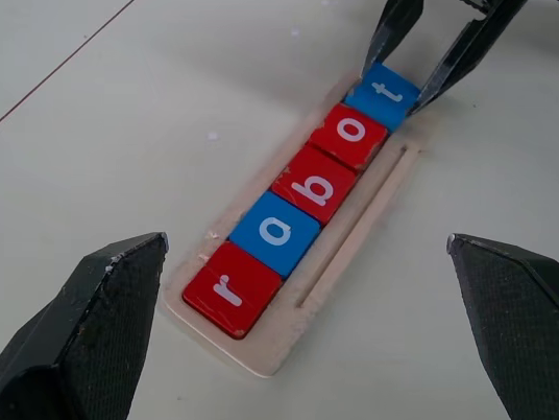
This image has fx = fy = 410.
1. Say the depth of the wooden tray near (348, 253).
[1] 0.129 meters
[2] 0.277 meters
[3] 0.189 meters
3
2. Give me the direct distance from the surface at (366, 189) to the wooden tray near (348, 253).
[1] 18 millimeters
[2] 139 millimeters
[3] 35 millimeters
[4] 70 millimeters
3
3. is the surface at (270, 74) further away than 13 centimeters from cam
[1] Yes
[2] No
1
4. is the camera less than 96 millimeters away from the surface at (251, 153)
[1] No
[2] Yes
1
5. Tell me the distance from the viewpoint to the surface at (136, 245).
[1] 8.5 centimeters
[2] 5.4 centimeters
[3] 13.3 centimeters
1
